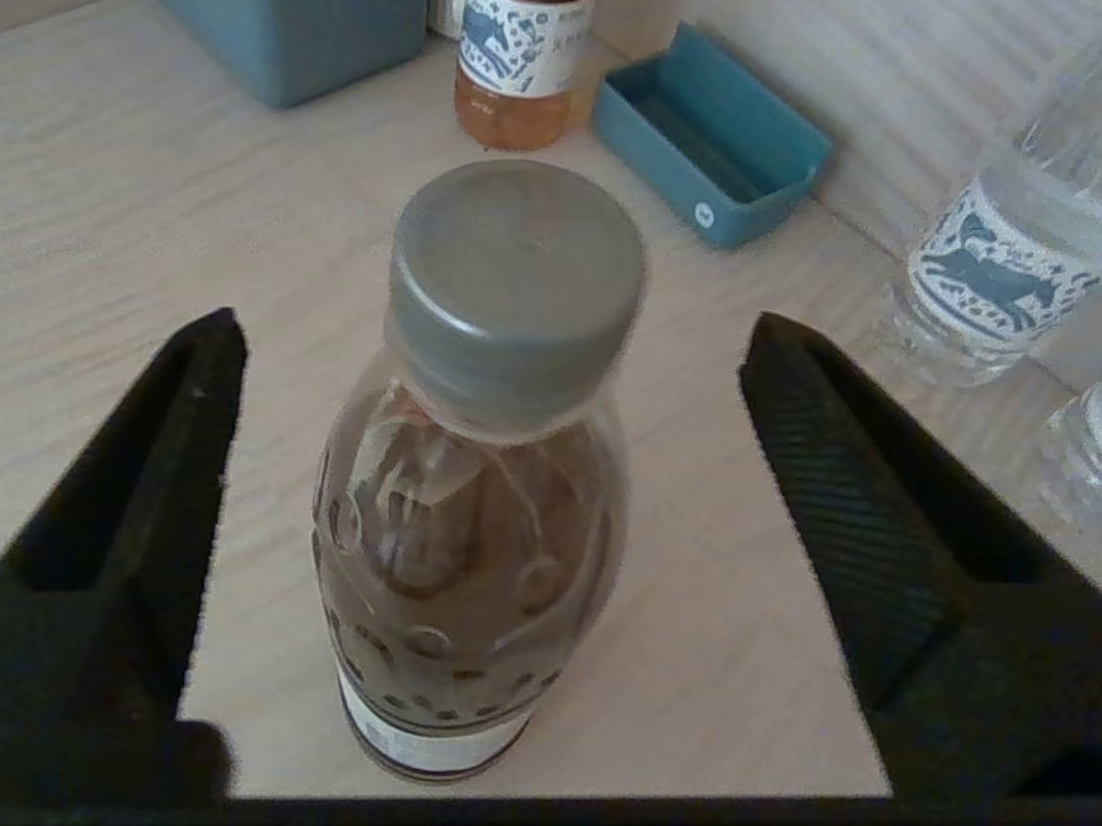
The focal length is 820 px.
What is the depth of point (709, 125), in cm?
43.6
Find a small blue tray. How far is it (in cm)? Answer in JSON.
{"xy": [711, 145], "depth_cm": 43.7}
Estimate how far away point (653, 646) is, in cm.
29.7
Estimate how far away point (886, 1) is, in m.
0.359
